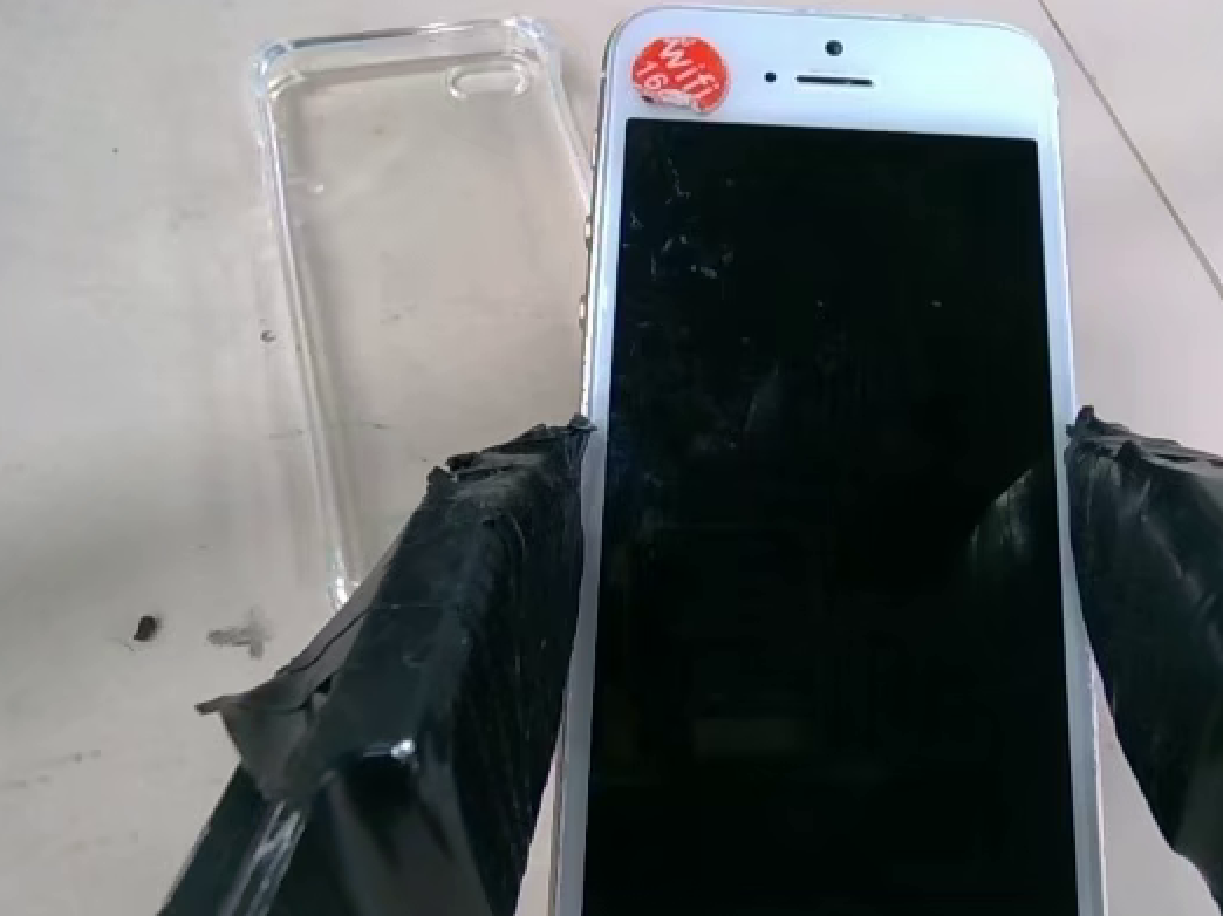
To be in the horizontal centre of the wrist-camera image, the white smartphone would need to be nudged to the left.
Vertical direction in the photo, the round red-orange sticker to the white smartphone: down.
